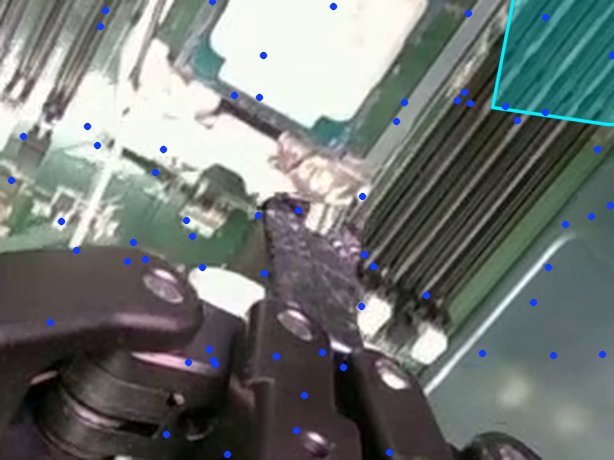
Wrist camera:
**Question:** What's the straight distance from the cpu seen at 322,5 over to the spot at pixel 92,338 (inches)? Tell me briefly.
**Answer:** Around 5.7 inches, point to point.

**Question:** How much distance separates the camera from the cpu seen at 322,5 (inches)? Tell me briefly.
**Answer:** 8.8 inches or so.

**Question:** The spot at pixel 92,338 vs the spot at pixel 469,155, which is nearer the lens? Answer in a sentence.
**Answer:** That's the spot at pixel 92,338.

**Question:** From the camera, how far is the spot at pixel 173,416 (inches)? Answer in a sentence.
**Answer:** The camera is 4.4 inches from the spot at pixel 173,416.

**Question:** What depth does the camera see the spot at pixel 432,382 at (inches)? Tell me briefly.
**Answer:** Roughly 11.0 inches.

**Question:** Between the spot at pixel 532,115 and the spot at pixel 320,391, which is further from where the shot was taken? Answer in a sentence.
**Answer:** The spot at pixel 532,115 is further.

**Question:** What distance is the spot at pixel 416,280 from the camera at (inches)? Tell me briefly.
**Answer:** About 10.4 inches from the camera.

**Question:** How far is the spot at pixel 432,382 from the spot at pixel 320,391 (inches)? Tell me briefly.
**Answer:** About 7.1 inches.

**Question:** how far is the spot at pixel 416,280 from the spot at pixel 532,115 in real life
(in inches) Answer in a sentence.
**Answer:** They're about 2.2 inches apart.

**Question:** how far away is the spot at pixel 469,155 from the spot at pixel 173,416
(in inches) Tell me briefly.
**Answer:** Around 6.3 inches.

